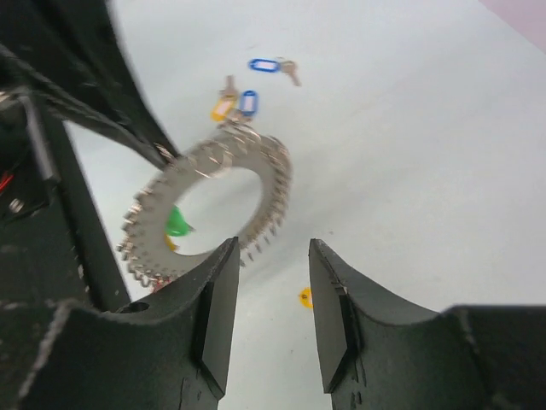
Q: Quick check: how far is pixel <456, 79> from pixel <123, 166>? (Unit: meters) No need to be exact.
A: 0.51 m
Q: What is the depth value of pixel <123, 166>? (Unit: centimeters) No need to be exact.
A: 47 cm
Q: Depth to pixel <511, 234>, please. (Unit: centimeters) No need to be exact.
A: 40 cm
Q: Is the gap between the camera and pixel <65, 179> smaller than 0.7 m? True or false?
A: true
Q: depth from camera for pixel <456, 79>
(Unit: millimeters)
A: 504 mm
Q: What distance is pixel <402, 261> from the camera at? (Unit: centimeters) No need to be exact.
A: 40 cm
